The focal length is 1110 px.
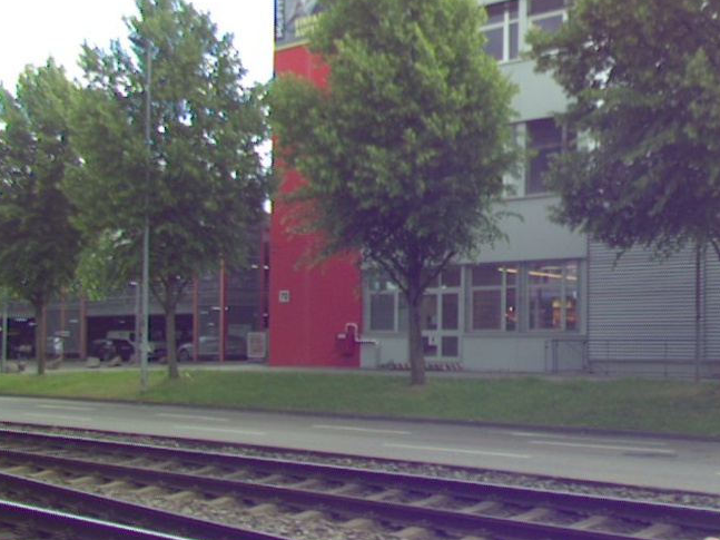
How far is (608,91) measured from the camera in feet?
72.1

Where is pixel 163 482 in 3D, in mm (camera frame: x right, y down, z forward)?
(-1914, 2059, 11316)

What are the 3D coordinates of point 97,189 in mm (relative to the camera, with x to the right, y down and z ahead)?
(-8313, -2476, 37465)

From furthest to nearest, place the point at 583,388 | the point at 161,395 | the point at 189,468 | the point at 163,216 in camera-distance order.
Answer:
1. the point at 163,216
2. the point at 161,395
3. the point at 583,388
4. the point at 189,468

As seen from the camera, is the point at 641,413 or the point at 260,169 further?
the point at 260,169

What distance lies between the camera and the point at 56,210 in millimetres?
43370

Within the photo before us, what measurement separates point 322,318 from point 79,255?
943cm

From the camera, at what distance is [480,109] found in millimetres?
29611

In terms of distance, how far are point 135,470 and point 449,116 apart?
17.6m

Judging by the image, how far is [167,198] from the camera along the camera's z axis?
36.0 meters

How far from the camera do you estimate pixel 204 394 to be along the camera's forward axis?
1387 inches

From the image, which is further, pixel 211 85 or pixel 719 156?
pixel 211 85

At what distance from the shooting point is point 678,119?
2200 centimetres

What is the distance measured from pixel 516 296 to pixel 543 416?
12.3 meters

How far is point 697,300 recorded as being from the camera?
25.8 metres

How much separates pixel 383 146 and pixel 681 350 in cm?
1086

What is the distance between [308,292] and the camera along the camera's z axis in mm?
43629

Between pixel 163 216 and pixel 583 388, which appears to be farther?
pixel 163 216

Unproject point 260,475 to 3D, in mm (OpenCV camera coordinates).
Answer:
(-1064, 2223, 12484)

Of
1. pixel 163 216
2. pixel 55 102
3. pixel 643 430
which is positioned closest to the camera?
pixel 643 430

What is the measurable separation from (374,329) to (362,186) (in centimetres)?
1427

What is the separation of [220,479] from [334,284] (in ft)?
99.2

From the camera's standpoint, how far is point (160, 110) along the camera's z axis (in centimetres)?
3691
